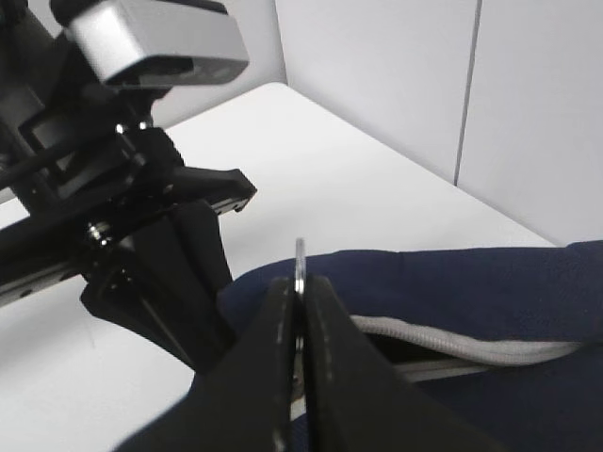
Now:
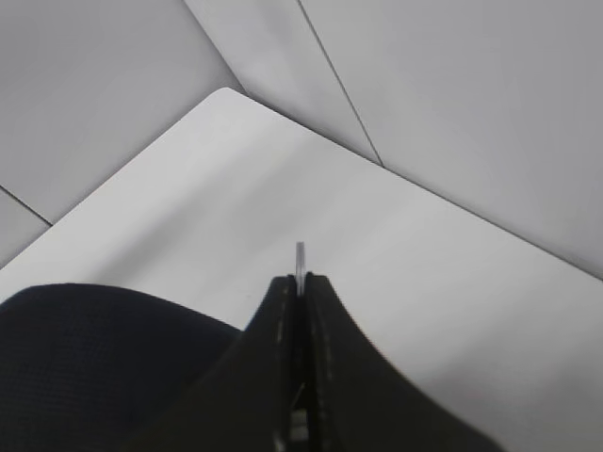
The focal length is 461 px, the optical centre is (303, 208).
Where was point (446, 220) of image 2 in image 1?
[512, 229]
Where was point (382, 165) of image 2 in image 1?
[456, 184]
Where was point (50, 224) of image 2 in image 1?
hidden
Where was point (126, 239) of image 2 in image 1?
hidden
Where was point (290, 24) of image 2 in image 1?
[442, 70]
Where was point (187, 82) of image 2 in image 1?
[251, 71]
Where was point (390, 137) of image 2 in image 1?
[487, 165]
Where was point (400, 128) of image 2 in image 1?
[506, 161]
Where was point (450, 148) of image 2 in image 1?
[549, 182]
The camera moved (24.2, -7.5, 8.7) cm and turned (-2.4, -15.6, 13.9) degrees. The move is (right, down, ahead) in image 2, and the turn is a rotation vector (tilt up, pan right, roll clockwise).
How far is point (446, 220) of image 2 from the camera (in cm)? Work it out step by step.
Same point in image 1: (512, 229)
Lens distortion: small
Without the rotation = (512, 229) rotated by (2.4, 15.6, -13.9) degrees = (685, 134)
Parallax in x = 685 - 446 = 239 px
Pixels from centre = 685 - 303 = 382 px
Depth = (focal length · move right - pixels from centre · move ahead) / parallax = (461 · 24.2 - 382 · 8.7) / 239 = (11156.2 - 3323.4) / 239 = 7832.8 / 239 = 32.8 cm
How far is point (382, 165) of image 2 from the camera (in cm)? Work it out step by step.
Same point in image 1: (456, 184)
Lens distortion: small
Without the rotation = (456, 184) rotated by (2.4, 15.6, -13.9) degrees = (598, 102)
Parallax in x = 598 - 382 = 216 px
Pixels from centre = 598 - 303 = 295 px
Depth = (focal length · move right - pixels from centre · move ahead) / parallax = (461 · 24.2 - 295 · 8.7) / 216 = (11156.2 - 2566.5) / 216 = 8589.7 / 216 = 39.8 cm
